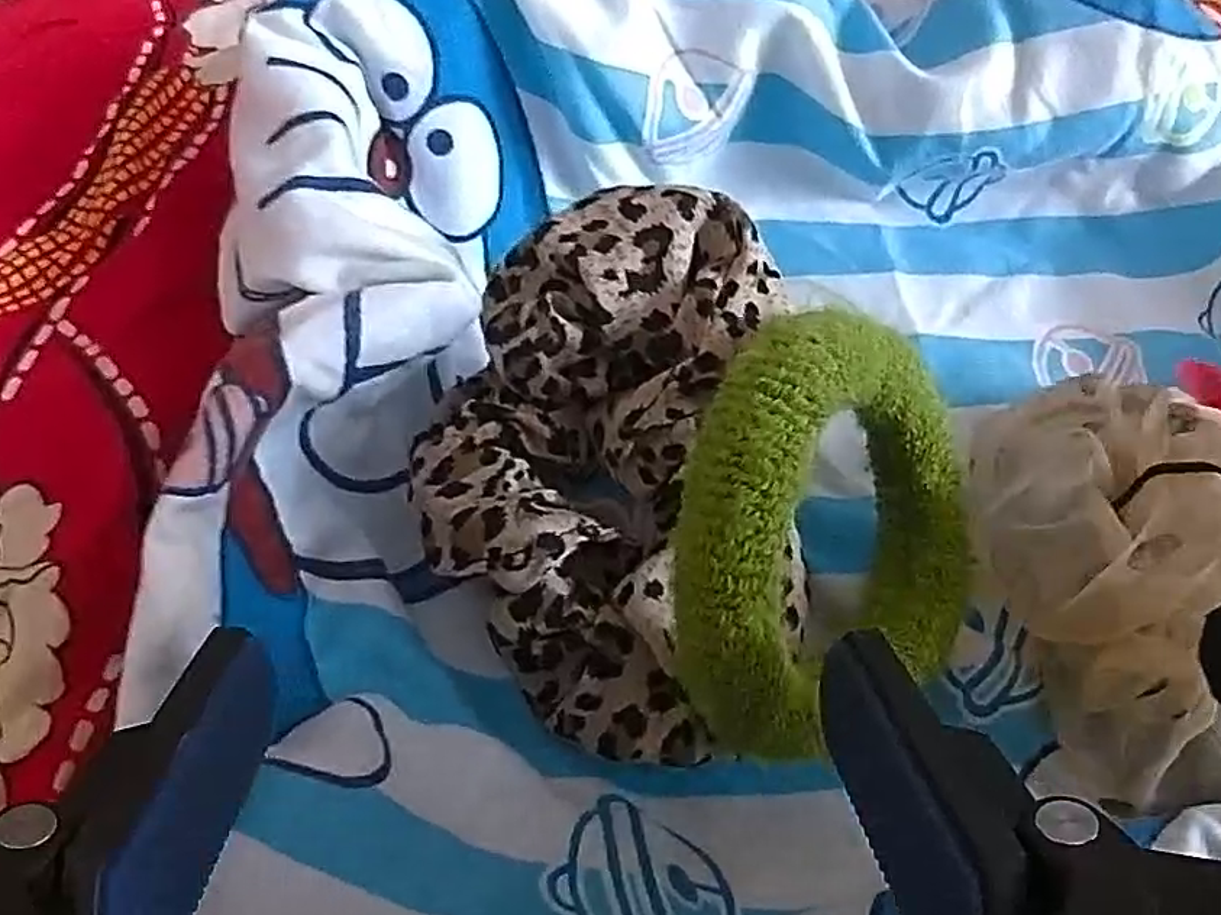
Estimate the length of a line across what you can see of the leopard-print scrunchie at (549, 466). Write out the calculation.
Real span ≈ 10.3 cm
Edges: (541, 719), (632, 187)
Span in the image = √((632 − 541)² + (719 − 187)²) = 540 px
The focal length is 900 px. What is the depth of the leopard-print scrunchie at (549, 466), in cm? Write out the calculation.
Depth = focal length × real span / span in the image = 900 × 10.3 / 540 = 17.2 cm
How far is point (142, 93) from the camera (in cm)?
26.6
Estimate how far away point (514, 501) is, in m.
0.156
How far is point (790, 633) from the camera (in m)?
0.158
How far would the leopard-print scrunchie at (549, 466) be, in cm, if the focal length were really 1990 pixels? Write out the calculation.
Depth = focal length × real span / span in the image = 1990 × 10.3 / 540 = 38.0 cm
